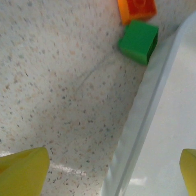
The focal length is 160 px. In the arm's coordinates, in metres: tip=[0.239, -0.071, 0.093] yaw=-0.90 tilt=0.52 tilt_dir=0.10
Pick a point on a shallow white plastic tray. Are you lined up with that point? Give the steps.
Shallow white plastic tray: pixel (193, 102)
Spot straight below the gripper: (92, 126)
Gap right in the image ~ 0.132 m
Gap up in the image ~ 0.024 m
Image right, in the arm's axes = (cos(yaw), sin(yaw)) = (cos(-0.90), sin(-0.90)) = (0.622, -0.783)
Image up, in the arm's axes = (-sin(yaw), cos(yaw)) = (0.783, 0.622)
Move = gap right * image right + gap up * image up = 0.132 * (0.622, -0.783) + 0.024 * (0.783, 0.622) = (0.101, -0.088) m
Goal = tip + move = (0.239, -0.071) + (0.101, -0.088) = (0.340, -0.159) m
Length of the move = sqrt(0.101**2 + (-0.088)**2) = 0.134 m
Lined up (within 0.02 m)? 0.134 >= 0.02, so no
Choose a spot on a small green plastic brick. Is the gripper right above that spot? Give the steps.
Small green plastic brick: pixel (139, 41)
Spot straight below the gripper: (92, 126)
Gap right in the image ~ 0.044 m
Gap up in the image ~ 0.088 m
Image right, in the arm's axes = (cos(yaw), sin(yaw)) = (cos(-0.90), sin(-0.90)) = (0.622, -0.783)
Image up, in the arm's axes = (-sin(yaw), cos(yaw)) = (0.783, 0.622)
Move = gap right * image right + gap up * image up = 0.044 * (0.622, -0.783) + 0.088 * (0.783, 0.622) = (0.096, 0.020) m
Goal = tip + move = (0.239, -0.071) + (0.096, 0.020) = (0.335, -0.051) m
Length of the move = sqrt(0.096**2 + 0.020**2) = 0.098 m
Lined up (within 0.02 m)? 0.098 >= 0.02, so no
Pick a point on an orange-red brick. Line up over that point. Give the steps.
Orange-red brick: pixel (138, 8)
Spot straight below the gripper: (92, 126)
Gap right in the image ~ 0.047 m
Gap up in the image ~ 0.125 m
Image right, in the arm's axes = (cos(yaw), sin(yaw)) = (cos(-0.90), sin(-0.90)) = (0.622, -0.783)
Image up, in the arm's axes = (-sin(yaw), cos(yaw)) = (0.783, 0.622)
Move = gap right * image right + gap up * image up = 0.047 * (0.622, -0.783) + 0.125 * (0.783, 0.622) = (0.127, 0.041) m
Goal = tip + move = (0.239, -0.071) + (0.127, 0.041) = (0.366, -0.030) m
Length of the move = sqrt(0.127**2 + 0.041**2) = 0.133 m
Lined up before moving (within 0.02 m)? 0.133 >= 0.02, so no
